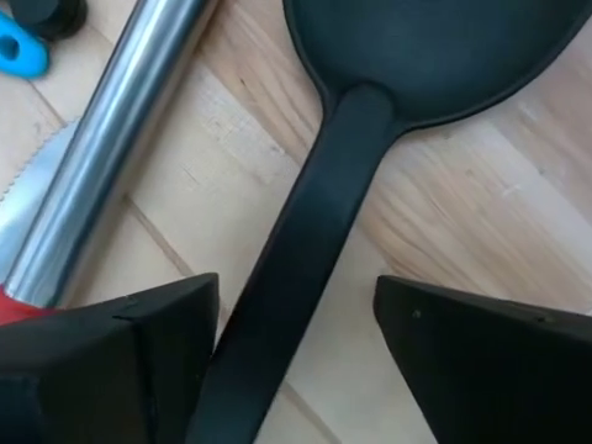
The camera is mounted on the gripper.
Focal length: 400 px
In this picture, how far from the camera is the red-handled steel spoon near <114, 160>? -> 0.102 m
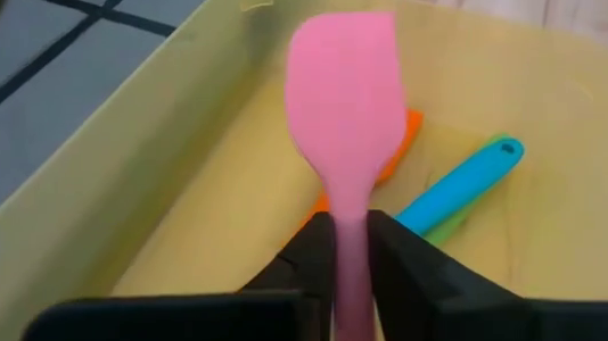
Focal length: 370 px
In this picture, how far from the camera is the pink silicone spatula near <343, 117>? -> 0.097 m
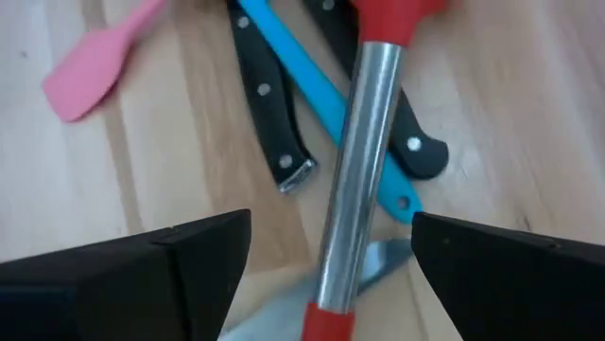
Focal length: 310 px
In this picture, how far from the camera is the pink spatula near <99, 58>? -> 0.188 m
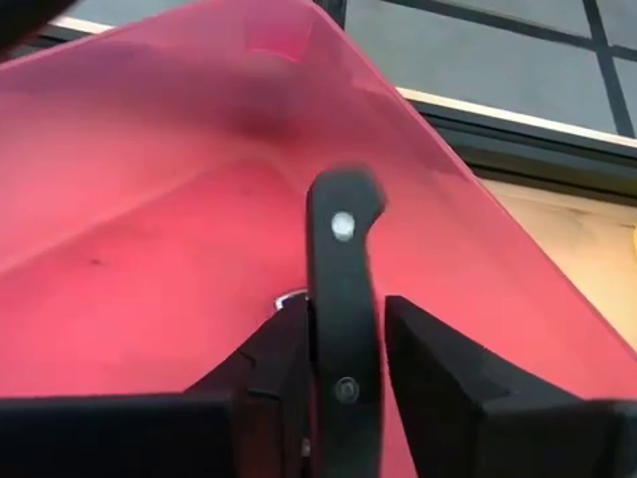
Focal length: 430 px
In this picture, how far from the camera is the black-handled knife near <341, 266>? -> 0.098 m
